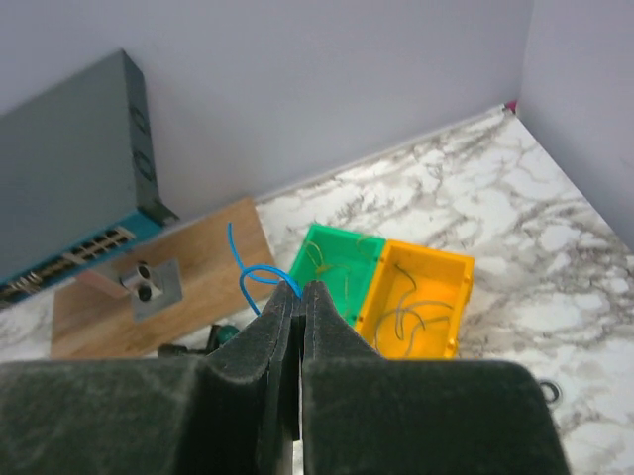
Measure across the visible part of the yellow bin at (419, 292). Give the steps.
Physical size ≈ 11.8 cm
Opposite edges: (368, 293), (461, 315)
Apparent size = √((461 - 368)² + (315 - 293)²) = 96 px
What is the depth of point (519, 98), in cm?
72.6
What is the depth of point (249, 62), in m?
0.559
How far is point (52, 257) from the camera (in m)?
0.379
